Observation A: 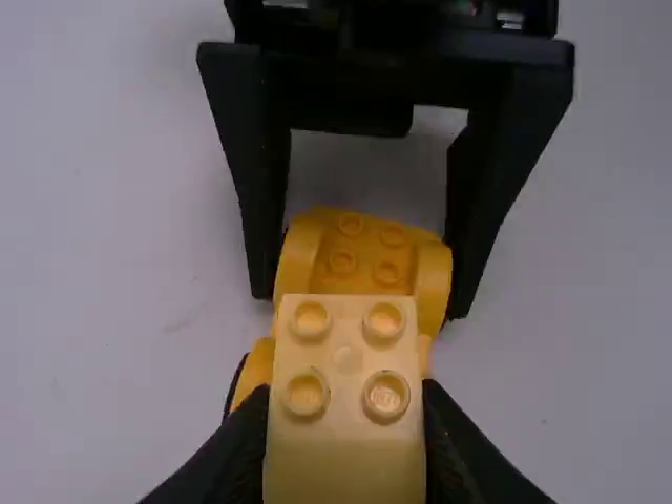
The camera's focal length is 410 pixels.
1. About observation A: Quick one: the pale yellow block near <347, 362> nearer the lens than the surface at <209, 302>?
yep
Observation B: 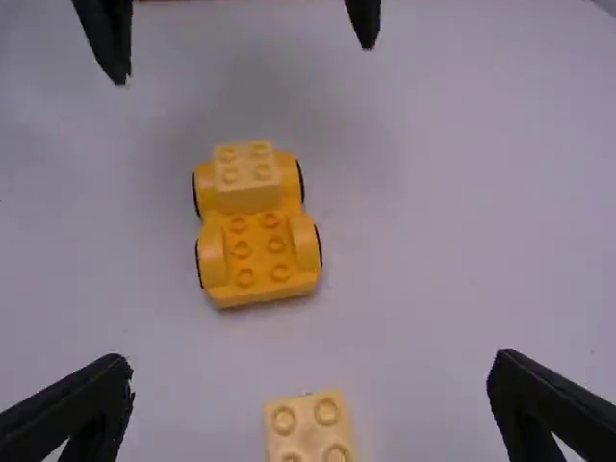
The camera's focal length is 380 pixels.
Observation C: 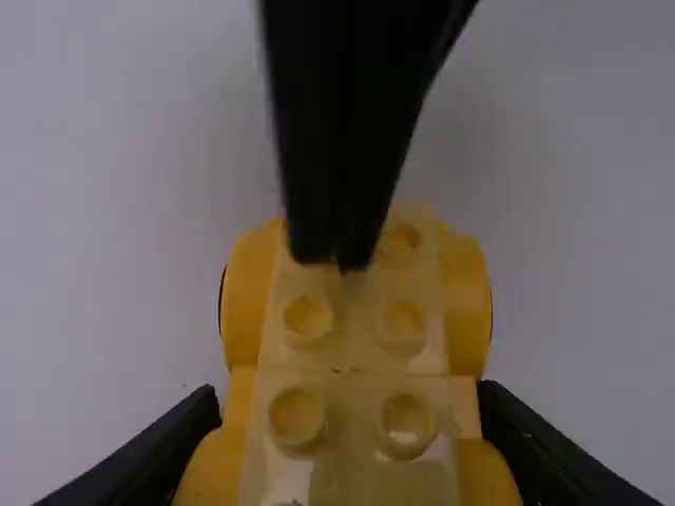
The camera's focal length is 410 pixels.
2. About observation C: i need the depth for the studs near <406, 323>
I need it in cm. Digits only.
6.6
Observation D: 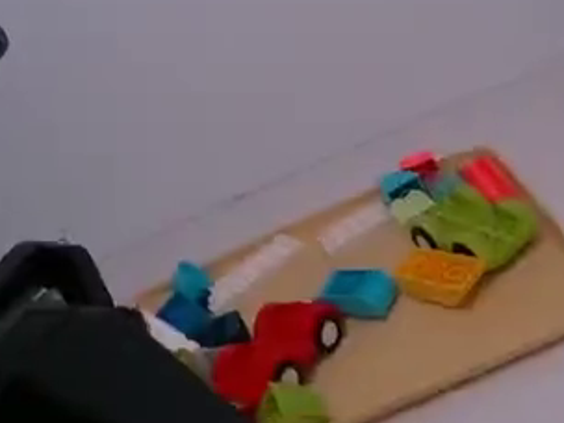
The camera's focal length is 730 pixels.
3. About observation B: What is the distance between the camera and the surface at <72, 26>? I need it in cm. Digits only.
36.2
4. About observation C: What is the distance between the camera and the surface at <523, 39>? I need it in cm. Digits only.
18.4
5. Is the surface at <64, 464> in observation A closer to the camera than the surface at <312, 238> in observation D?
yep
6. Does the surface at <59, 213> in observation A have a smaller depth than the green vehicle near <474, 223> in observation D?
yep
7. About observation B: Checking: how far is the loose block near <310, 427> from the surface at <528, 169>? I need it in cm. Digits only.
22.7
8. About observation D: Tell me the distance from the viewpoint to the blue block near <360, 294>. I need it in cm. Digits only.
52.6
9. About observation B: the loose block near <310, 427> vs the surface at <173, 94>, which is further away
surface at <173, 94>
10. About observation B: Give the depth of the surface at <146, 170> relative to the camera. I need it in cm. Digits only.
24.6
